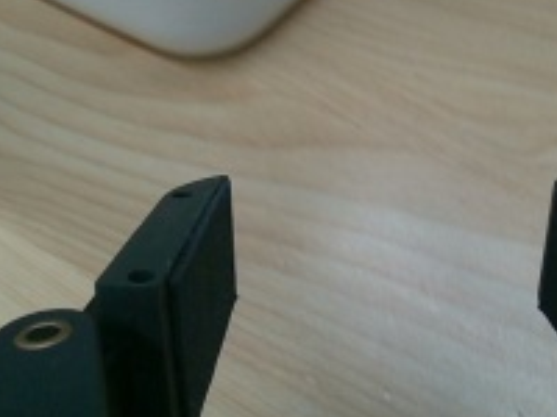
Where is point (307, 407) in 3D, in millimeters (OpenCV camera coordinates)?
(8, 50, 151)

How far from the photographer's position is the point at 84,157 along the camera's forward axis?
205 millimetres

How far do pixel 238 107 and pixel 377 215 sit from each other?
0.210 ft

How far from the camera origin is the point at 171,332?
76 millimetres

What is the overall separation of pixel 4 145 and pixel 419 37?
149mm

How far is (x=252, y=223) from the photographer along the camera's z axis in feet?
0.597

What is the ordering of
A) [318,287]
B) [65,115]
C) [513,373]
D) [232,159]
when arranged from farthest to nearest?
[65,115] → [232,159] → [318,287] → [513,373]

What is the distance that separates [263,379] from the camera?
15.7cm

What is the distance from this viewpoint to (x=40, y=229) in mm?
193

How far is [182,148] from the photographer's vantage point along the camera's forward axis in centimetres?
20.1

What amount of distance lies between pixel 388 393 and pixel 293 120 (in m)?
0.094

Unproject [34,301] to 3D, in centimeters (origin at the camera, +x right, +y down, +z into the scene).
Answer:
(-6.9, 2.7, 18.0)

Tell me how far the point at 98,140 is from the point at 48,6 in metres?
0.078

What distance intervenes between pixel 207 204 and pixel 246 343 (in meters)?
0.075

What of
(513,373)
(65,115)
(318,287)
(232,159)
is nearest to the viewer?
(513,373)

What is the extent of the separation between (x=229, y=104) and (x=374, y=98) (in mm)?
49

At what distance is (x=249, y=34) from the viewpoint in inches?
8.32

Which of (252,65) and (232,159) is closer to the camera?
(232,159)

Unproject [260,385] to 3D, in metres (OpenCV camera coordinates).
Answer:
(-0.004, 0.045, 0.156)

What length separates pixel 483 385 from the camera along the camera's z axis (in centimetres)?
14.7

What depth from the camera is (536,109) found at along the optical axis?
0.190 meters

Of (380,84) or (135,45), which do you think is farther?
(135,45)

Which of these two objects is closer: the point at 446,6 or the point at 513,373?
the point at 513,373
